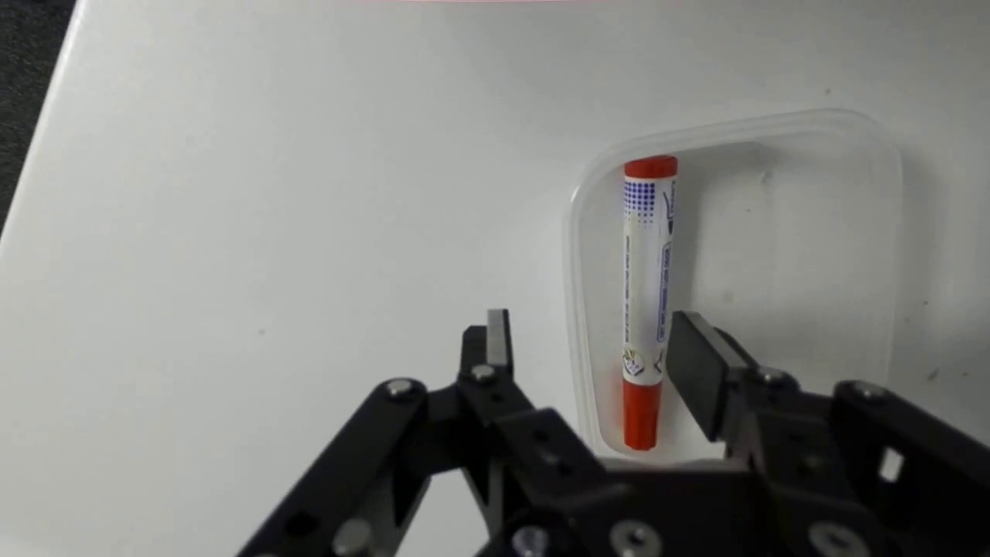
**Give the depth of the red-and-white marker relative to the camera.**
9.2 inches

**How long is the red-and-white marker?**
5.1 inches

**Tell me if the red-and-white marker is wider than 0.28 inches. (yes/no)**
yes

